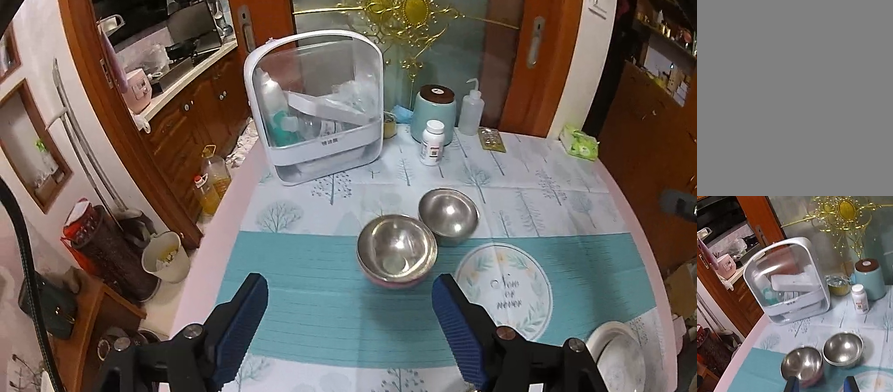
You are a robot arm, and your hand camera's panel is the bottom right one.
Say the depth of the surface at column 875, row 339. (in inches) 18.7
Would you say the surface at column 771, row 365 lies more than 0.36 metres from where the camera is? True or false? true
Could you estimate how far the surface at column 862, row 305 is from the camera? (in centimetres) 56.2
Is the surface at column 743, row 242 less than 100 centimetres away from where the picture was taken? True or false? false
